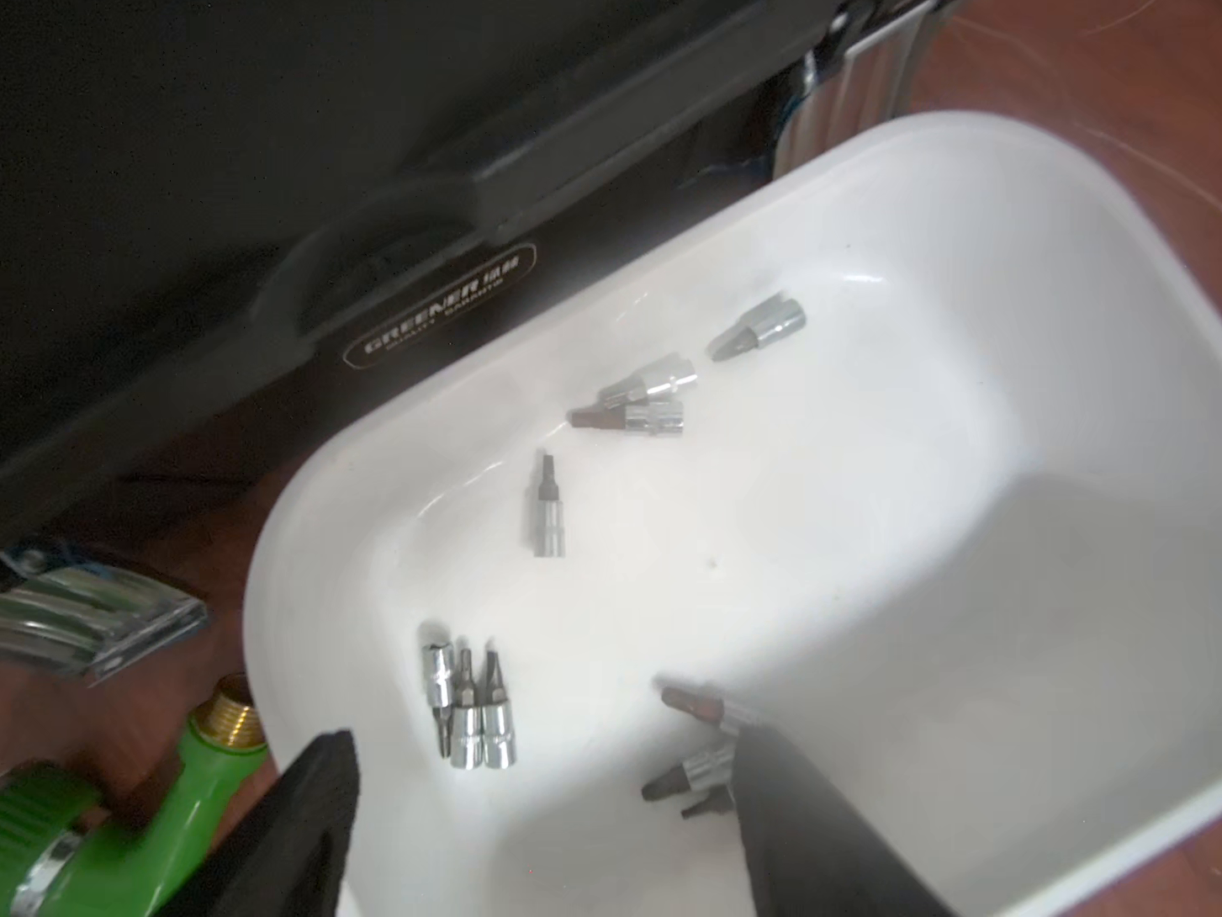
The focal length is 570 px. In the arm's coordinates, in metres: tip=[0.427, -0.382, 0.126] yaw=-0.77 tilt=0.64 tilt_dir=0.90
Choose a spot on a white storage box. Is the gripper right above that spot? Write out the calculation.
White storage box: pixel (986, 532)
Spot straight below the gripper: (572, 635)
Gap right in the picture ≈ 0.138 m
Gap up in the picture ≈ 0.032 m
Picture right, in the arm's axes = (cos(yaw), sin(yaw)) = (cos(-0.77), sin(-0.77)) = (0.718, -0.696)
Picture up, in the arm's axes = (-sin(yaw), cos(yaw)) = (0.696, 0.718)
Move = gap right × picture right + gap up × picture up = 0.138 × (0.718, -0.696) + 0.032 × (0.696, 0.718) = (0.121, -0.073) m
Target = tip + move = (0.427, -0.382) + (0.121, -0.073) = (0.548, -0.455) m
Length of the move = √(0.121² + (-0.073)²) = 0.141 m
Lined up (within 0.02 m)? 0.141 ≥ 0.02, so no
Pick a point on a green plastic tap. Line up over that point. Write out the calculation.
Green plastic tap: pixel (16, 859)
Spot straight below the gripper: (572, 635)
Gap right in the picture ≈ -0.171 m
Gap up in the picture ≈ -0.060 m
Picture right, in the arm's axes = (cos(yaw), sin(yaw)) = (cos(-0.77), sin(-0.77)) = (0.718, -0.696)
Picture up, in the arm's axes = (-sin(yaw), cos(yaw)) = (0.696, 0.718)
Move = gap right × picture right + gap up × picture up = -0.171 × (0.718, -0.696) + (-0.060) × (0.696, 0.718) = (-0.165, 0.076) m
Target = tip + move = (0.427, -0.382) + (-0.165, 0.076) = (0.262, -0.306) m
Length of the move = √((-0.165)² + 0.076²) = 0.182 m
Lined up to begin with (within 0.02 m)? 0.182 ≥ 0.02, so no
